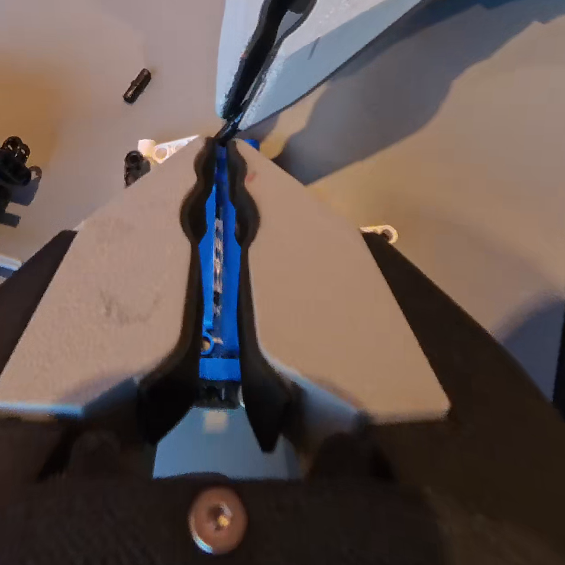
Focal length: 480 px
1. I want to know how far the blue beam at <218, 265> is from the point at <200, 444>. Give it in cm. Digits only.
6.1
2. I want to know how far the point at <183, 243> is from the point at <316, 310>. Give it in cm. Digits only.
2.9
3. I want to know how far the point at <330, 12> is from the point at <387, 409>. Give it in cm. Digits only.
9.8
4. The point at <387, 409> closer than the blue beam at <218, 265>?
Yes
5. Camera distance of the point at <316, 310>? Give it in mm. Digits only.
83
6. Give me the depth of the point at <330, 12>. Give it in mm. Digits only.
116
